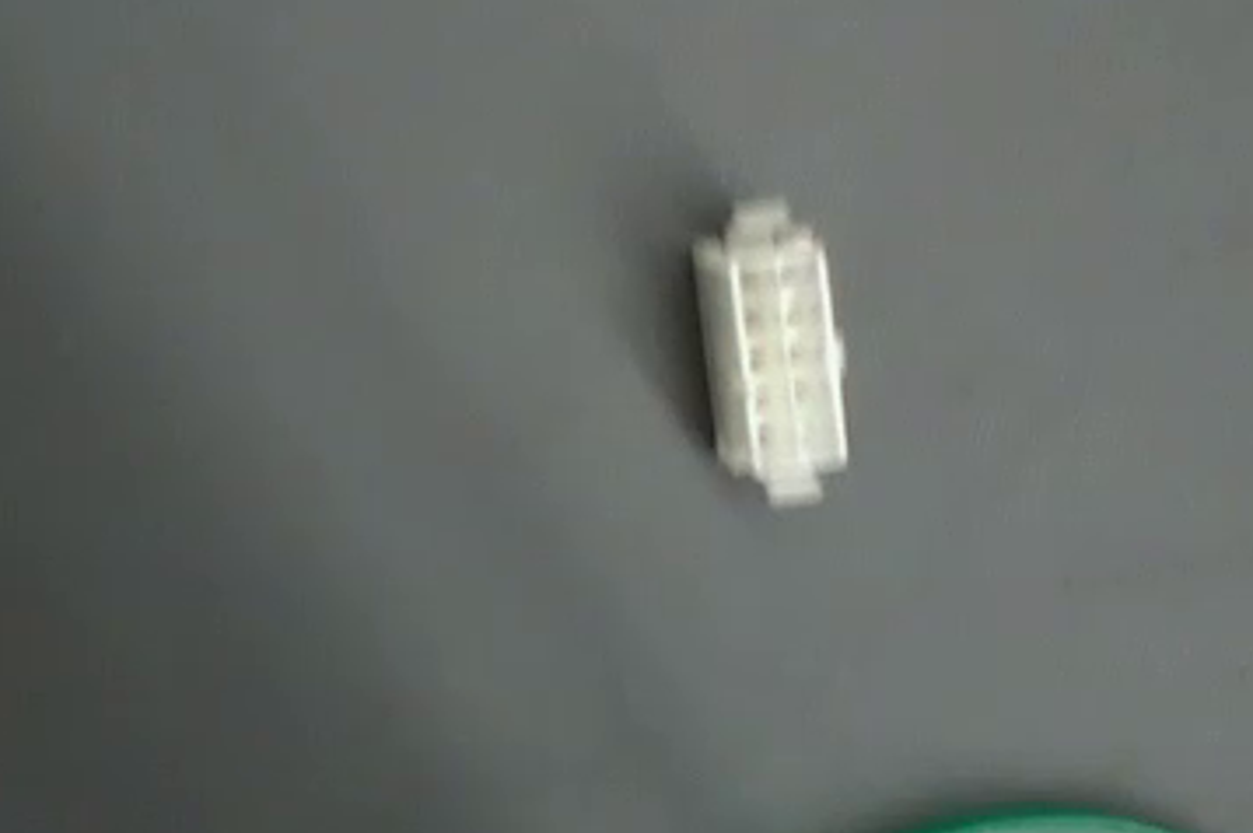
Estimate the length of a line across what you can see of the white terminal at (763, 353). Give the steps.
Physical span ≈ 1.4 cm
Edges: (706, 361), (841, 344)
Span in the image = √((841 - 706)² + (361 - 344)²) = 136 px
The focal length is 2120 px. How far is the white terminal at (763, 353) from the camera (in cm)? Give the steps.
Distance = focal length × physical span / span in the image = 2120 × 1.4 / 136 = 21.8 cm
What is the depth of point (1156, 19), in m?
0.233
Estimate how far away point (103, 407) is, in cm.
23.5
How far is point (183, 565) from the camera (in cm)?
23.8
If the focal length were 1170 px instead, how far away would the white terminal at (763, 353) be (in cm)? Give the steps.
Distance = focal length × physical span / span in the image = 1170 × 1.4 / 136 = 12.0 cm
